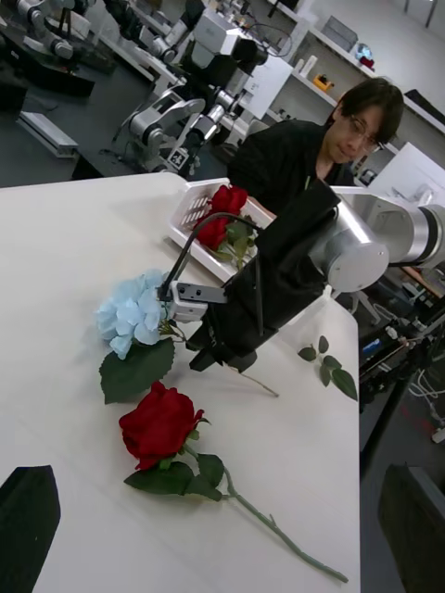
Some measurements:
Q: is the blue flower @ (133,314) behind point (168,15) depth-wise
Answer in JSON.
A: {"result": false}
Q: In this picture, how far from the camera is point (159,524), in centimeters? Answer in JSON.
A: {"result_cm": 34.0}
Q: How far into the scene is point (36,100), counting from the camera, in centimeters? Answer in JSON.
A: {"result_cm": 291.6}
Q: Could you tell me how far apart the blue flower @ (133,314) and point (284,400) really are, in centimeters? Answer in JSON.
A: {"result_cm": 30.3}
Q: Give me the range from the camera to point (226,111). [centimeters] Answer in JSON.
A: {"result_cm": 214.3}
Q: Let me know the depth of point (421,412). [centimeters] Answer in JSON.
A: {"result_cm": 289.4}
